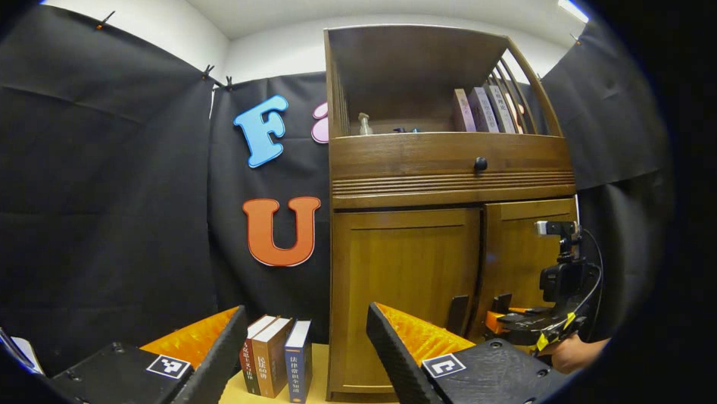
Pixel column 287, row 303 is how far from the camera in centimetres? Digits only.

83.2

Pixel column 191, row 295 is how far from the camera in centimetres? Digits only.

63.6

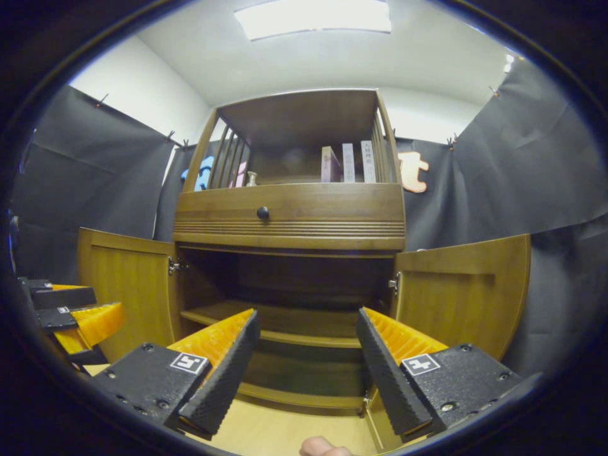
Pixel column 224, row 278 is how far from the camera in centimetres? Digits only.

62.4

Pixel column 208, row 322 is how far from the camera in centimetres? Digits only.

40.4

